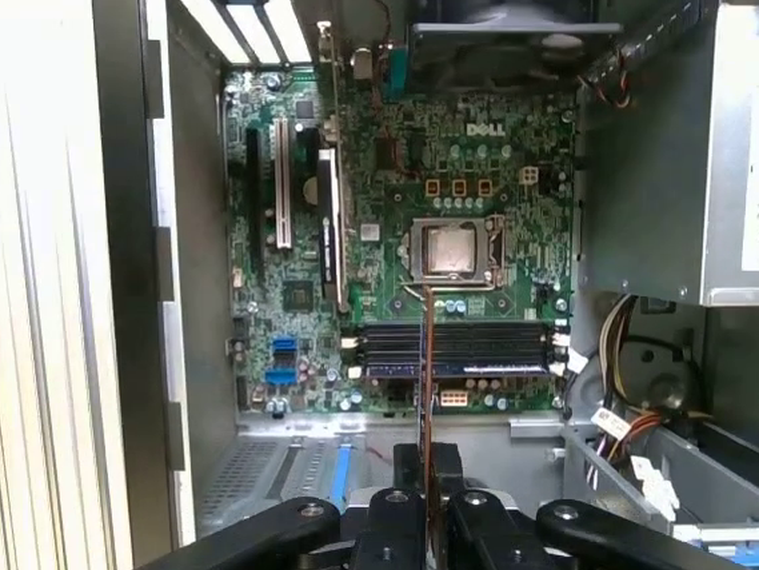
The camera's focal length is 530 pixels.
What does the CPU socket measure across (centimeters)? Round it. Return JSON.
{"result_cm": 5}
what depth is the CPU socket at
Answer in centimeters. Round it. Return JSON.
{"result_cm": 37}
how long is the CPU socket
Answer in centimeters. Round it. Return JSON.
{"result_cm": 7}
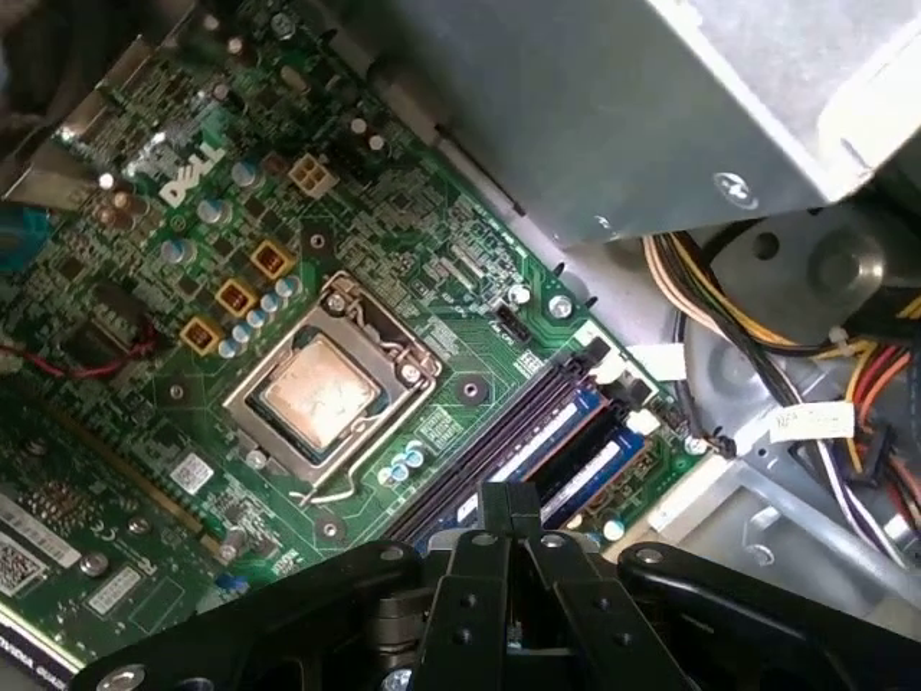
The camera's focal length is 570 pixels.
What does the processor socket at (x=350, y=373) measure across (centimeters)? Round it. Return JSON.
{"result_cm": 7}
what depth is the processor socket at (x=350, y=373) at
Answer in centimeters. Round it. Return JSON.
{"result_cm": 20}
